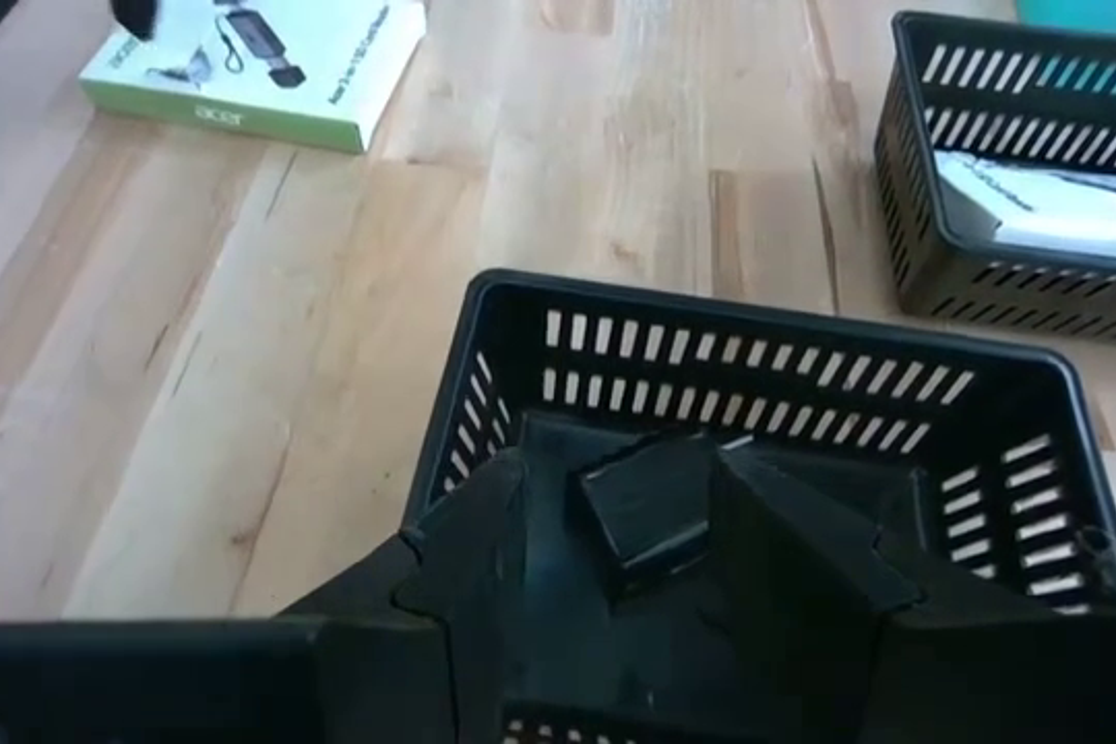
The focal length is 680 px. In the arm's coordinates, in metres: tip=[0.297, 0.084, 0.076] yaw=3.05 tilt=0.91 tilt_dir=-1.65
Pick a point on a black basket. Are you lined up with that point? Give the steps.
Black basket: at (1104, 104)
Spot straight below the gripper: (614, 598)
Error right in the picture: about 0.194 m
Error up in the picture: about 0.184 m
Picture right, in the arm's axes = (cos(yaw), sin(yaw)) = (cos(3.05), sin(3.05)) = (-0.996, 0.091)
Picture up, in the arm's axes = (-sin(yaw), cos(yaw)) = (-0.091, -0.996)
Move = error right * picture right + error up * picture up = 0.194 * (-0.996, 0.091) + 0.184 * (-0.091, -0.996) = (-0.210, -0.166) m
Target = tip + move = (0.297, 0.084) + (-0.210, -0.166) = (0.087, -0.082) m
Length of the move = sqrt((-0.210)^2 + (-0.166)^2) = 0.268 m
Lined up (within 0.02 m)? 0.268 >= 0.02, so no
